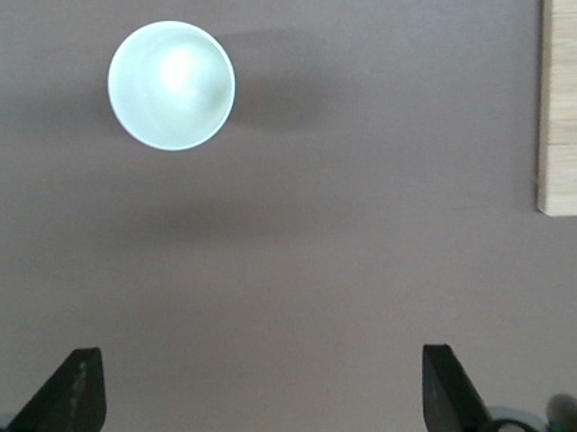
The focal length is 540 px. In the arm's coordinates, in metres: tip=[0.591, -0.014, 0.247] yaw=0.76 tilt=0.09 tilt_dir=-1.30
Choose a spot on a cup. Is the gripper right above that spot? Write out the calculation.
Cup: pixel (172, 78)
Where the gripper would land: (294, 171)
Offset right in the image ~ -0.087 m
Offset up in the image ~ 0.071 m
Image right, in the arm's axes = (cos(yaw), sin(yaw)) = (cos(0.76), sin(0.76)) = (0.725, 0.689)
Image up, in the arm's axes = (-sin(yaw), cos(yaw)) = (-0.689, 0.725)
Move = offset right * image right + offset up * image up = -0.087 * (0.725, 0.689) + 0.071 * (-0.689, 0.725) = (-0.112, -0.008) m
New position = tip + move = (0.591, -0.014) + (-0.112, -0.008) = (0.479, -0.022) m
Length of the move = sqrt((-0.112)**2 + (-0.008)**2) = 0.112 m
Lined up (within 0.02 m)? 0.112 >= 0.02, so no
